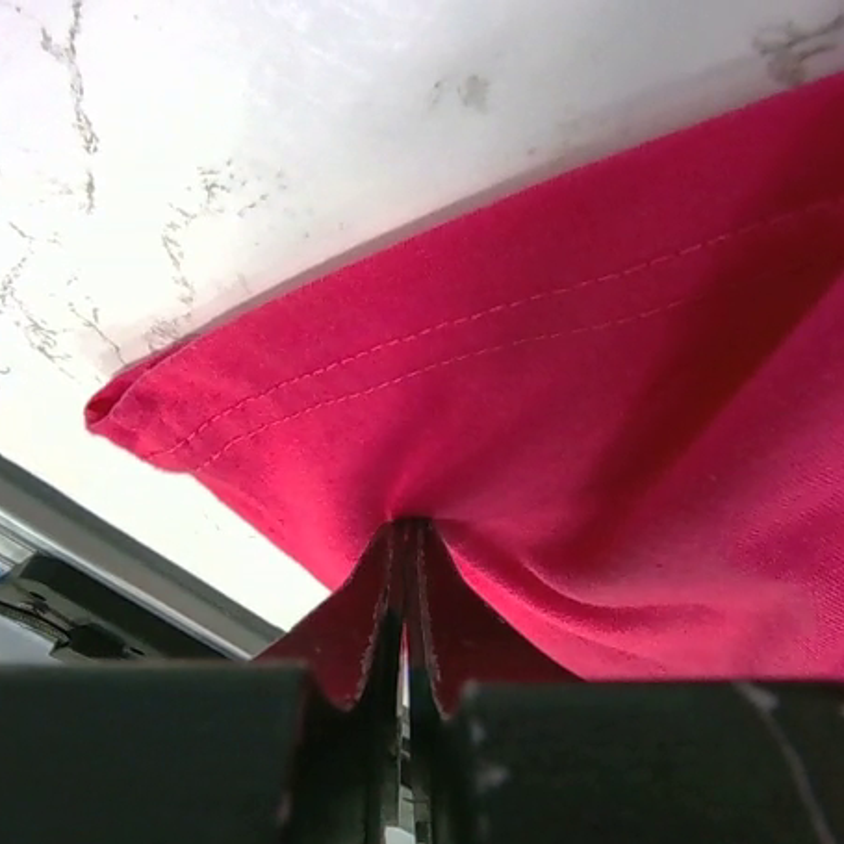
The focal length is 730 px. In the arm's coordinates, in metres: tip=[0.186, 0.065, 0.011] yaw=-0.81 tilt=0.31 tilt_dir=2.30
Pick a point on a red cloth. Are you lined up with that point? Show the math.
Red cloth: pixel (676, 388)
Where the gripper would land: (407, 530)
Gap right in the picture ≈ 0.040 m
Gap up in the picture ≈ 0.055 m
Picture right, in the arm's axes = (cos(yaw), sin(yaw)) = (cos(-0.81), sin(-0.81)) = (0.689, -0.724)
Picture up, in the arm's axes = (-sin(yaw), cos(yaw)) = (0.724, 0.689)
Move = gap right * picture right + gap up * picture up = 0.040 * (0.689, -0.724) + 0.055 * (0.724, 0.689) = (0.067, 0.009) m
Target = tip + move = (0.186, 0.065) + (0.067, 0.009) = (0.253, 0.074) m
Distance to move = sqrt(0.067^2 + 0.009^2) = 0.068 m
Lined up (within 0.02 m)? 0.068 >= 0.02, so no
